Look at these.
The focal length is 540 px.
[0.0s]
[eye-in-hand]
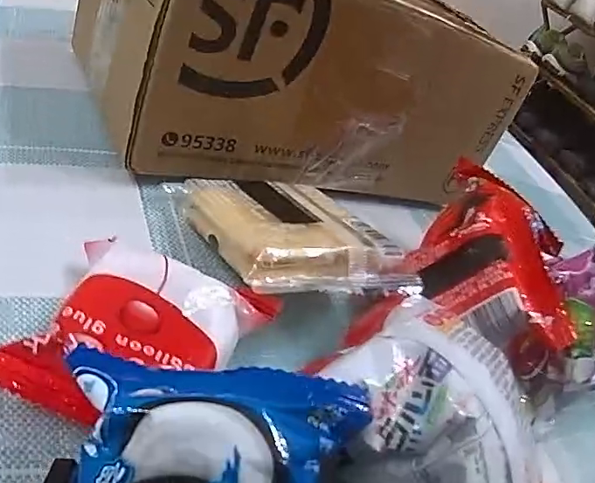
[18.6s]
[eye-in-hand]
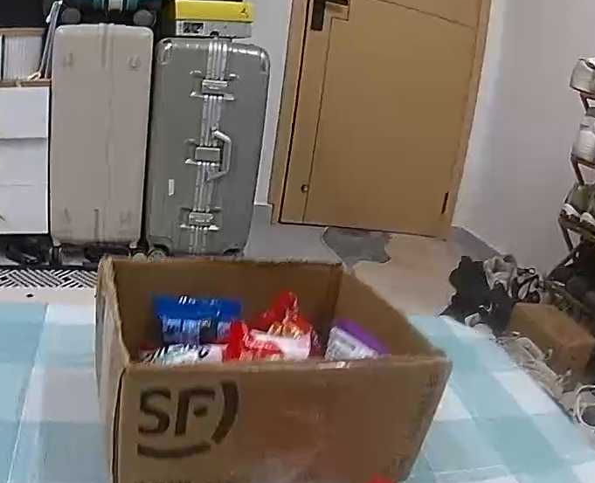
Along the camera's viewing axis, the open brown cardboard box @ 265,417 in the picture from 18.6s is 325 millimetres out.
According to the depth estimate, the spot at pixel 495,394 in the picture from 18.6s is 604 millimetres from the camera.
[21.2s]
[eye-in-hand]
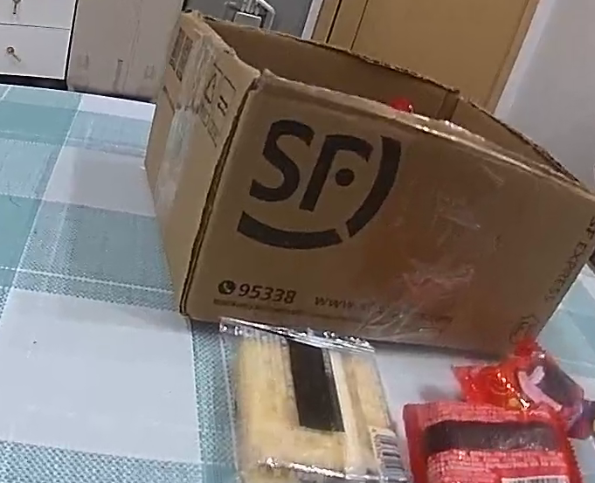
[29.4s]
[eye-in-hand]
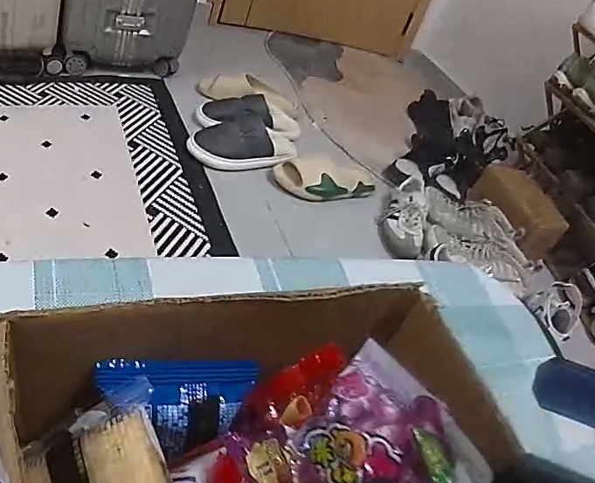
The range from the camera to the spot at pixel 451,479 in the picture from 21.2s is 171 millimetres.
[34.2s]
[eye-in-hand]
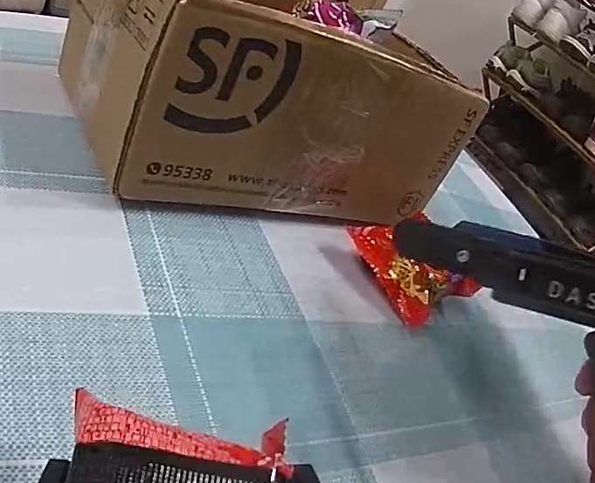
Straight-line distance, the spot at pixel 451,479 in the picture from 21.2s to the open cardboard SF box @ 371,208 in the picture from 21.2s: 109 millimetres.
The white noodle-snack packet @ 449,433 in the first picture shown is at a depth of 127 millimetres.
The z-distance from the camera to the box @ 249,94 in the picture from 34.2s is 248 millimetres.
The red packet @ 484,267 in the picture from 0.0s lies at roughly 209 millimetres from the camera.
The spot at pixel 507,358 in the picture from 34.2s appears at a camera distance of 340 millimetres.
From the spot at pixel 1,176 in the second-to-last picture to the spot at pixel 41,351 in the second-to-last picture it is 1137 millimetres.
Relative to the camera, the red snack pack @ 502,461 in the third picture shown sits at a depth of 179 millimetres.
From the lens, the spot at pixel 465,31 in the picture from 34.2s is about 2499 millimetres away.
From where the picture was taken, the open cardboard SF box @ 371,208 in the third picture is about 220 millimetres away.
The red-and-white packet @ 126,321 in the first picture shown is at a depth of 125 millimetres.
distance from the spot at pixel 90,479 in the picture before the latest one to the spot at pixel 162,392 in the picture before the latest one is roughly 50 millimetres
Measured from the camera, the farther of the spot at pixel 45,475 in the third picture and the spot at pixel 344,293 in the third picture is the spot at pixel 344,293 in the third picture.
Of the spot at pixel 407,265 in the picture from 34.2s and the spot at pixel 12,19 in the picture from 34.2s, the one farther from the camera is the spot at pixel 12,19 in the picture from 34.2s.
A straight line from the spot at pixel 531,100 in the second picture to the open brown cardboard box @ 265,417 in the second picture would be 2756 millimetres long.
